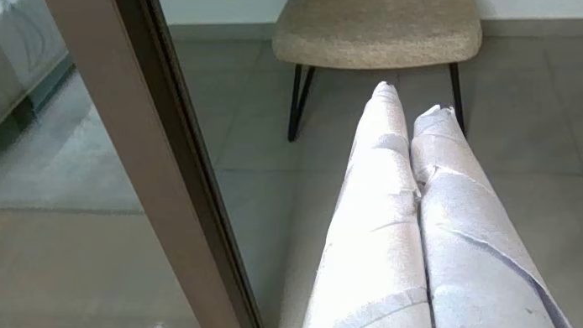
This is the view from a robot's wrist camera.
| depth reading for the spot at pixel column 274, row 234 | 1.57 m |
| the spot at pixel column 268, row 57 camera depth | 2.18 m |
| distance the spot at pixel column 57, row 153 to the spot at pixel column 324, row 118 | 1.18 m |
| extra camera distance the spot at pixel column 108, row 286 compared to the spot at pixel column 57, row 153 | 0.25 m |
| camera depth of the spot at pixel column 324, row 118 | 1.89 m |
